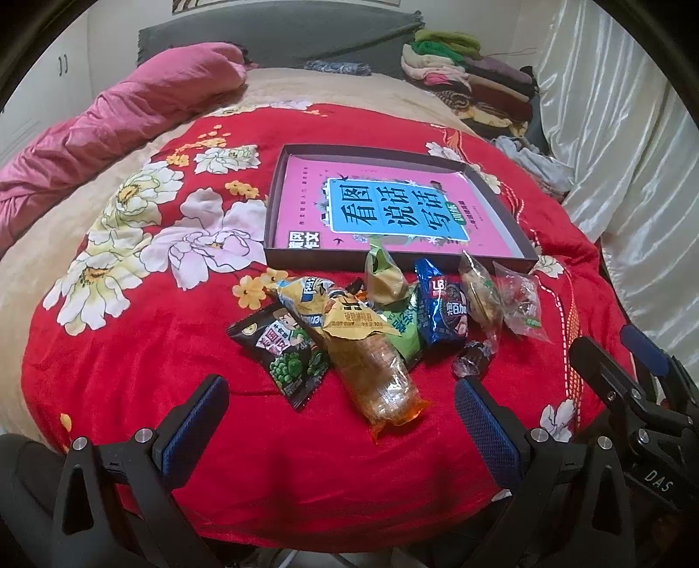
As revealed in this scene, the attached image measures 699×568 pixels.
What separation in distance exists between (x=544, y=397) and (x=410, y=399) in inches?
6.20

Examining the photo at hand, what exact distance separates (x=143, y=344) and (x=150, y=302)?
41 millimetres

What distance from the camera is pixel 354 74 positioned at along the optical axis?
124.9 centimetres

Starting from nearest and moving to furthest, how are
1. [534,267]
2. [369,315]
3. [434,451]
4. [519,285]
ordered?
[369,315]
[434,451]
[519,285]
[534,267]

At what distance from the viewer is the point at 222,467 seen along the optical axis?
14.0 cm

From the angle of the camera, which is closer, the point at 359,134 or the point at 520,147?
the point at 359,134

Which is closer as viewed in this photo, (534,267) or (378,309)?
(378,309)

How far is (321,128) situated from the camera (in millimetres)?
460

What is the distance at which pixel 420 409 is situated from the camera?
0.160 m

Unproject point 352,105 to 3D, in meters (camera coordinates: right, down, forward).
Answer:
(0.025, -0.575, 0.650)

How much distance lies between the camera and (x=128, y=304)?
19.2cm

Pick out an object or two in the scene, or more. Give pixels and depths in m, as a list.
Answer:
- pink book (393, 210): 0.311 m
- shallow dark box (516, 262): 0.252 m

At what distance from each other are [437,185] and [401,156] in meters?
0.072

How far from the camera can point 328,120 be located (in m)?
0.495

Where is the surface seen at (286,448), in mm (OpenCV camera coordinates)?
(-38, 98, 156)

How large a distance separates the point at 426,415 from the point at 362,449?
0.053m

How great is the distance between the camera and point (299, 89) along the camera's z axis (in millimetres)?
746

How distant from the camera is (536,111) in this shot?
3.730 ft
